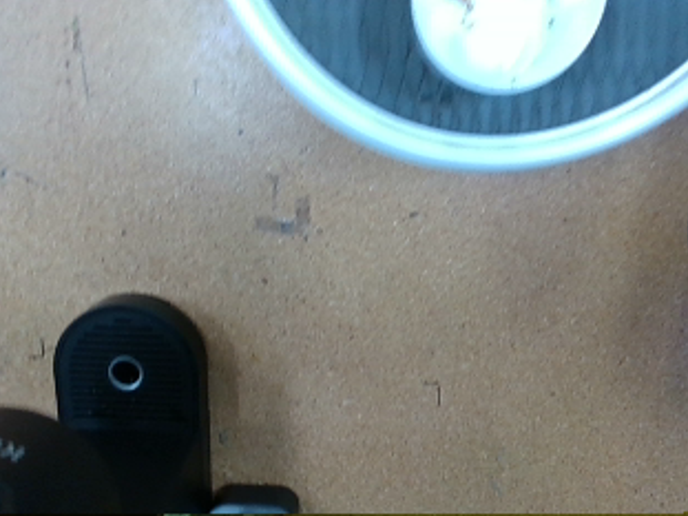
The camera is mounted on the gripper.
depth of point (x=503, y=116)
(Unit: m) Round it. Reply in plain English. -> About 0.34 metres.
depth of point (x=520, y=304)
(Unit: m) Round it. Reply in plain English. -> About 0.55 metres.
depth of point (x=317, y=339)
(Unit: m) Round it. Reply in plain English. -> About 0.57 metres.
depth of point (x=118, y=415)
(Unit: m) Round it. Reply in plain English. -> About 0.57 metres.
